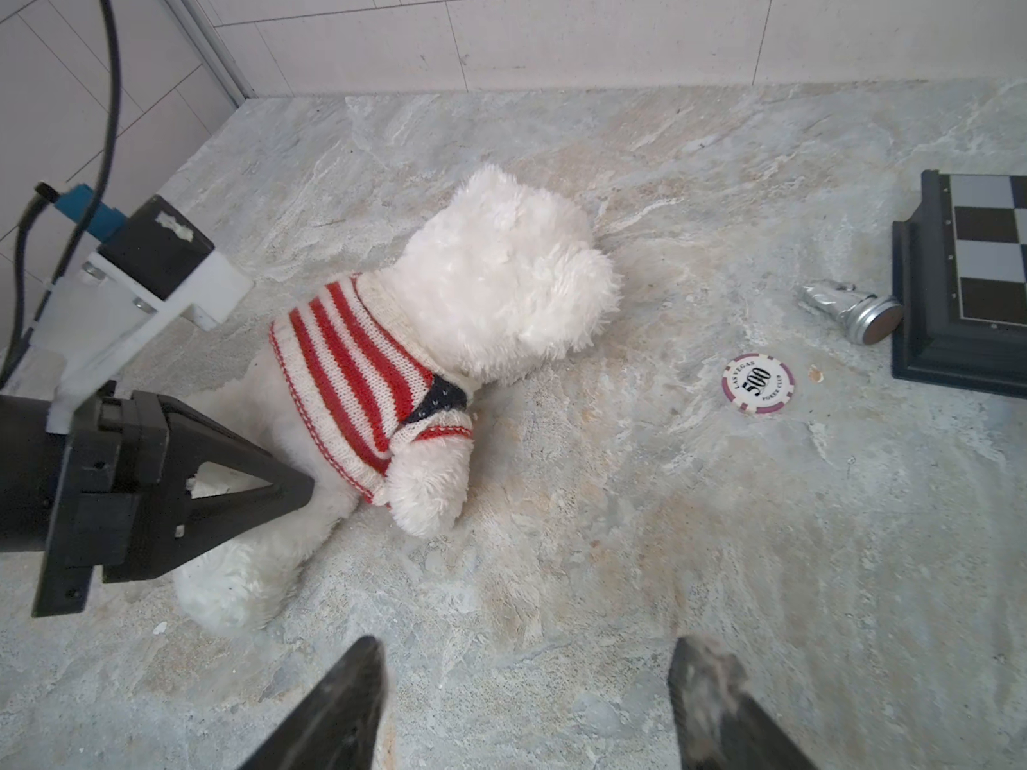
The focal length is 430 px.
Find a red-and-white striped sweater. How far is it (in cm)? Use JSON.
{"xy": [376, 399], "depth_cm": 23.6}
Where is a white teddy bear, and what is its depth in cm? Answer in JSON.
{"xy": [496, 295], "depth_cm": 24.0}
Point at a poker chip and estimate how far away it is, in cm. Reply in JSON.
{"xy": [757, 380], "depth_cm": 27.0}
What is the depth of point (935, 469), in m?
0.230
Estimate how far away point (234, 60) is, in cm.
64.8
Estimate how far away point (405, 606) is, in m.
0.255
